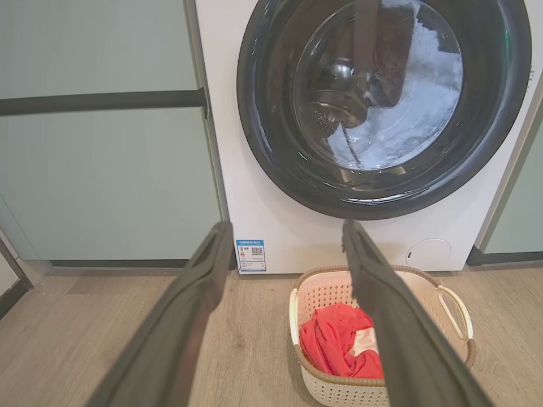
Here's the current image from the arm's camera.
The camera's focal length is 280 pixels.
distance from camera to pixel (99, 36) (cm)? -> About 46.4 cm.
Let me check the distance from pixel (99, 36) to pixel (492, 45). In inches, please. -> About 24.8 in.
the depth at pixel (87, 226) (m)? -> About 0.703 m.
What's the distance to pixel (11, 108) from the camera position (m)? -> About 0.550 m.
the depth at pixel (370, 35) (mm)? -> About 440 mm.
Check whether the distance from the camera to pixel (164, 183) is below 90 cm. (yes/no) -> Yes.
